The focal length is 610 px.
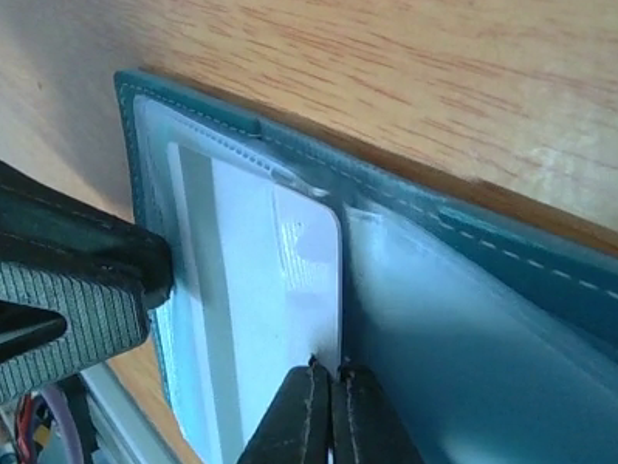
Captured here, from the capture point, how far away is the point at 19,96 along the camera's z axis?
0.24 meters

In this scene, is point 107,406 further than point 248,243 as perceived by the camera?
Yes

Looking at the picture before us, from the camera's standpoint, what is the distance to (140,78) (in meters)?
0.14

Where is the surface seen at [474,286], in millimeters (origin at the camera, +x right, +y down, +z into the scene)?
(21, 7, 76)

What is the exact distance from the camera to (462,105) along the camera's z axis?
72 millimetres

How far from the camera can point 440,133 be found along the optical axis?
76mm

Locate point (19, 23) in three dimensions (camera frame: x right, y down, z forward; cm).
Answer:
(-10.1, -7.3, 20.9)

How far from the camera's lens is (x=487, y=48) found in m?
0.07

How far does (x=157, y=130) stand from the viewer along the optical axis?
133mm

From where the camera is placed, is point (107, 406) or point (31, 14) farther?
point (107, 406)

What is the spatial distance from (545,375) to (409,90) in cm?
3.8

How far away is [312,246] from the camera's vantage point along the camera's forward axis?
3.86 inches

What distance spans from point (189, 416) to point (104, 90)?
9.4cm

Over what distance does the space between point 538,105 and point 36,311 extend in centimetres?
12.3

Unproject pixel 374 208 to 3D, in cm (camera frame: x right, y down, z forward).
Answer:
(0.9, -0.4, 8.7)

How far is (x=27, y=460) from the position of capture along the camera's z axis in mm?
364

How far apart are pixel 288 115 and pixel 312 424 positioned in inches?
1.94

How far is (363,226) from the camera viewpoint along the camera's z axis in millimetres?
89

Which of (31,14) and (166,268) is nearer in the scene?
(166,268)

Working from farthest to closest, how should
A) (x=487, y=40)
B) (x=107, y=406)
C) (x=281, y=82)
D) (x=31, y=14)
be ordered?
(x=107, y=406) → (x=31, y=14) → (x=281, y=82) → (x=487, y=40)

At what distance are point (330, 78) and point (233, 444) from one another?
0.345 ft

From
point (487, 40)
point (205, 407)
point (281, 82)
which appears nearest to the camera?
point (487, 40)

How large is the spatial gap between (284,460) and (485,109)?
45 millimetres
